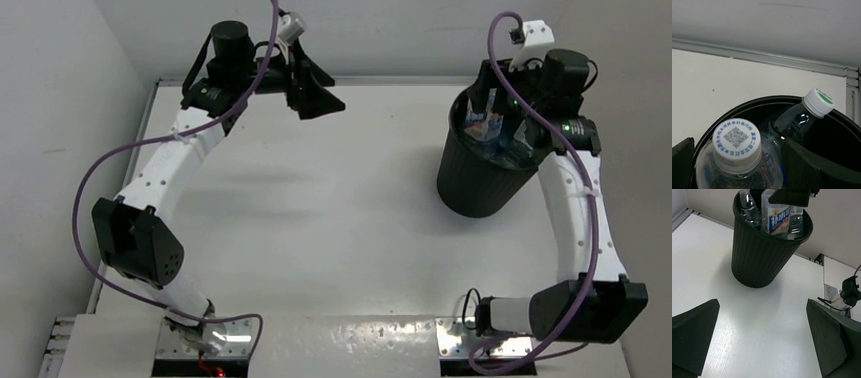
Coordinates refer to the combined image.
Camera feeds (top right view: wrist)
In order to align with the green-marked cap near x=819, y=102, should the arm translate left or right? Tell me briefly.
From what I can see, right.
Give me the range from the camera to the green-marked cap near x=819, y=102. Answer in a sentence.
It's 20 cm away.
